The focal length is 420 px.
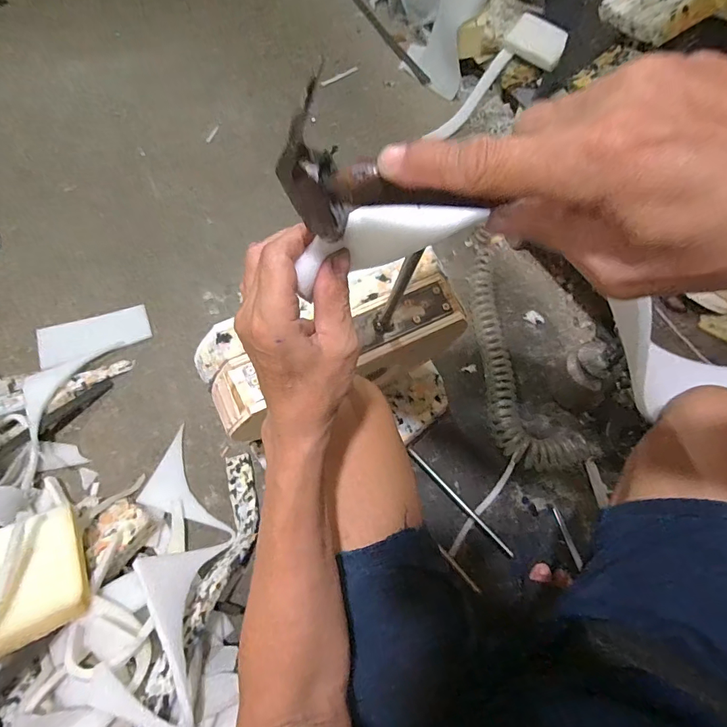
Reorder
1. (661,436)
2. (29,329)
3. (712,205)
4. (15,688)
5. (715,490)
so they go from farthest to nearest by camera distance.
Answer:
(29,329) → (15,688) → (661,436) → (715,490) → (712,205)

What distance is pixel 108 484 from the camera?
0.748m

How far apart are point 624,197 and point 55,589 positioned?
763 mm

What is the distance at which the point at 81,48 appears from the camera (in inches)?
66.75

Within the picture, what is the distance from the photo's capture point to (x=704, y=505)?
1.367 ft

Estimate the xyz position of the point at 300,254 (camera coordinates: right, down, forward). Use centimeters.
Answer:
(-3.6, -6.2, 24.1)

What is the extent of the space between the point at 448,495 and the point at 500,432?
166 mm

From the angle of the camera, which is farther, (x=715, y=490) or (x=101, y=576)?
(x=101, y=576)

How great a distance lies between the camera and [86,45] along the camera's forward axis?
5.603ft

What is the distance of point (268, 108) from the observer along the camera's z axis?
4.811 ft

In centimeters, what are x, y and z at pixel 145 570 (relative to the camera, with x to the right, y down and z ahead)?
(-28.5, 27.0, 55.3)

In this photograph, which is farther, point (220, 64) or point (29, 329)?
point (220, 64)

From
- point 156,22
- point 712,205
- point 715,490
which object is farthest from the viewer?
point 156,22

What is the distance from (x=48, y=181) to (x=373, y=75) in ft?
3.782

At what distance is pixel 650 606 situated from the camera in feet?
1.352

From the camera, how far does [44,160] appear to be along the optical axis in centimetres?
126.3

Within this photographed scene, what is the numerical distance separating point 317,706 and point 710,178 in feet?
1.174

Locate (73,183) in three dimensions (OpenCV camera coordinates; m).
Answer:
(-0.816, -0.505, 1.189)

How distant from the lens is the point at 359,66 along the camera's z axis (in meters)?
1.608

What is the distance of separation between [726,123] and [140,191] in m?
1.333

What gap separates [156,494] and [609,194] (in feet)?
2.588

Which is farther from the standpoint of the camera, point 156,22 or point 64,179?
point 156,22

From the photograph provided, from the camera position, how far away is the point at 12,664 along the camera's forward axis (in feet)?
1.743
